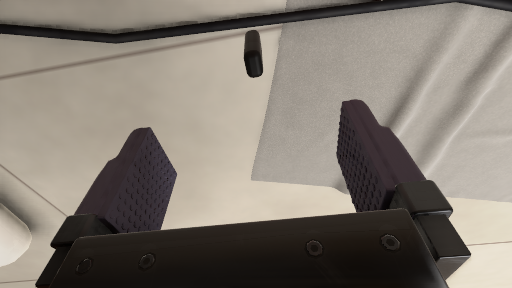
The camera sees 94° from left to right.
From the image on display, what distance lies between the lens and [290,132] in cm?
35.4

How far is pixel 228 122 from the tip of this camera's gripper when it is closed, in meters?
0.217

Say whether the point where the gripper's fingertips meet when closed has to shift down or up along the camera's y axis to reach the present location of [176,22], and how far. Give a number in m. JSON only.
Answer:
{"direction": "up", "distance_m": 0.127}

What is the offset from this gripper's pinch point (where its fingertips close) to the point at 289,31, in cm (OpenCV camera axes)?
(4.0, -12.0, 12.8)

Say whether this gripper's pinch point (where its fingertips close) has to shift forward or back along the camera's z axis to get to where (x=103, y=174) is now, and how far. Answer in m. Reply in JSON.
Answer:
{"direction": "back", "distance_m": 0.031}

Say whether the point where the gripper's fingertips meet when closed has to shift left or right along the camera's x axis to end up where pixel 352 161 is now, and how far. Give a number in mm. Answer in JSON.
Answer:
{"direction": "right", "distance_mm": 47}

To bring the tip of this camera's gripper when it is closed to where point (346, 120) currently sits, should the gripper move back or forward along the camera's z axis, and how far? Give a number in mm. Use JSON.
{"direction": "back", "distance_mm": 24}

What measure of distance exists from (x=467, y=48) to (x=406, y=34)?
0.078m

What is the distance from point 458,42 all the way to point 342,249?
32.3cm

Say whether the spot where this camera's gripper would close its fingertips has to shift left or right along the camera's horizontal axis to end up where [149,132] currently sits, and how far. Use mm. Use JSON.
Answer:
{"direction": "left", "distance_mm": 50}

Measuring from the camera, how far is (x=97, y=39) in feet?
0.837

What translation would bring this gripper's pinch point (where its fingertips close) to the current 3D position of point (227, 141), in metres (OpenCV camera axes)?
(-0.039, -0.003, 0.236)

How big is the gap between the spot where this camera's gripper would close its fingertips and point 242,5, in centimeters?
17.9

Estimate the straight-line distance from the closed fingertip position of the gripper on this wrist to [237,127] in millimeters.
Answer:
220

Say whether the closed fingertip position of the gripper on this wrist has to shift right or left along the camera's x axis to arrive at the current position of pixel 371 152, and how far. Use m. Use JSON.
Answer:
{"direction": "right", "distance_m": 0.046}

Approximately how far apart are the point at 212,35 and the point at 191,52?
1.26 inches

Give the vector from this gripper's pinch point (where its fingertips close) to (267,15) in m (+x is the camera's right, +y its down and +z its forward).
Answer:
(0.015, -0.129, 0.113)

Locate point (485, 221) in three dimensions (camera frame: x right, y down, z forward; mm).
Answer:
(508, 172, 535)

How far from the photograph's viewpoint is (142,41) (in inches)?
10.49

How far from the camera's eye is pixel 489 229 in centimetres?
55.9
